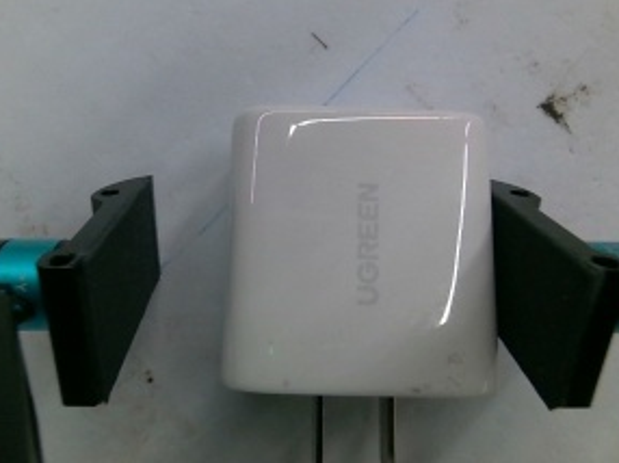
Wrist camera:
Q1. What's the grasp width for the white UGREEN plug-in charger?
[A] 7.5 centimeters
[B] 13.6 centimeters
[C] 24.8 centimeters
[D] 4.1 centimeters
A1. D

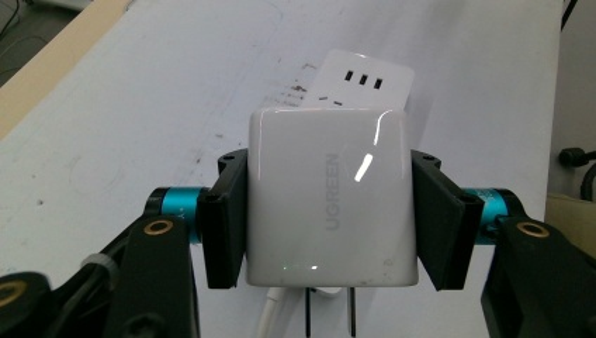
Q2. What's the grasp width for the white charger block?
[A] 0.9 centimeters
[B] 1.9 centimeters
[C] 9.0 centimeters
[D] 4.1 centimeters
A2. D

